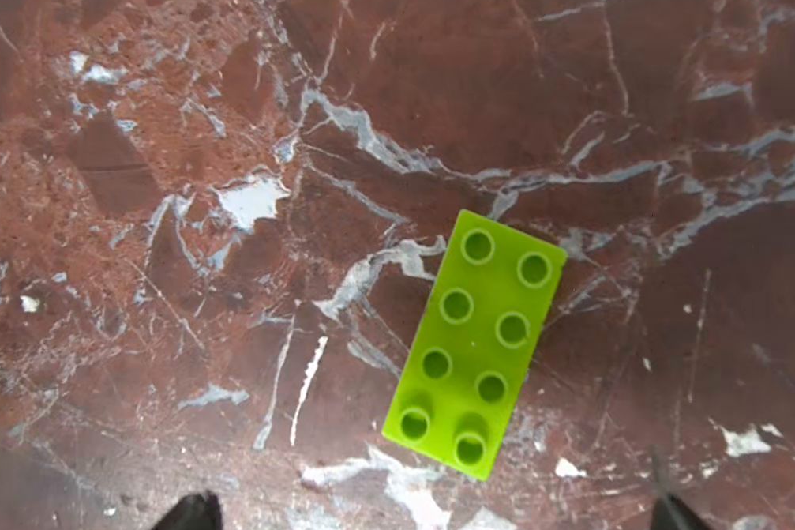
Q: Please work out how wide the long lime-green studded plastic brick at column 498, row 277 is.
A: ~3 cm
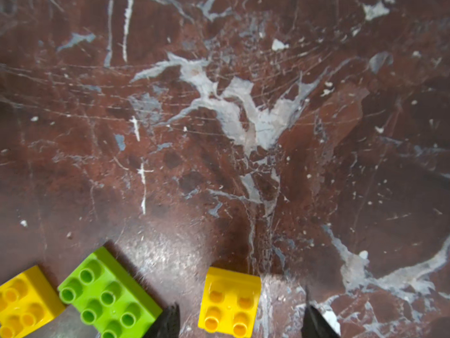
Q: Please work out how wide the yellow square at column 231, row 295 is.
A: ~3 cm
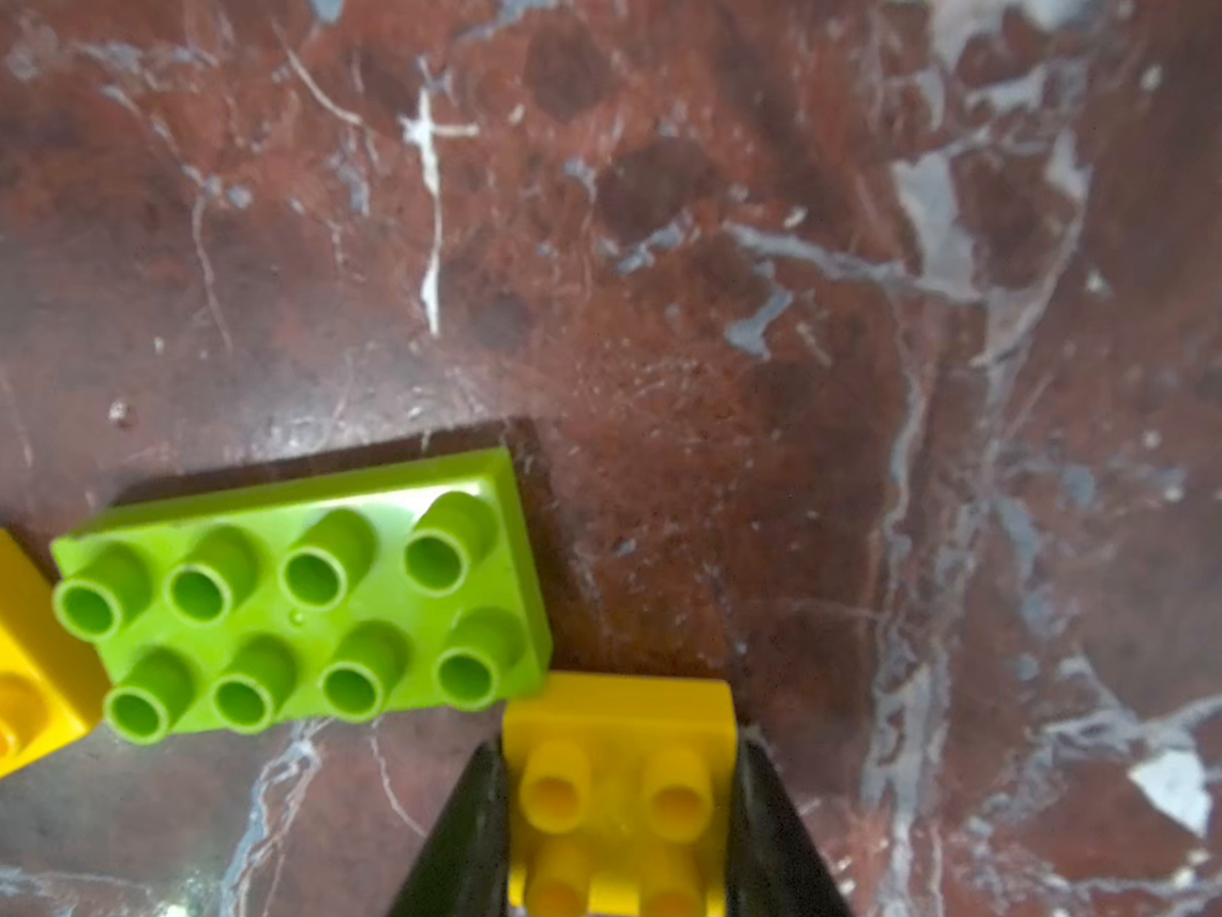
Q: Please work out how wide the green brick at column 334, row 595 is.
A: ~3 cm
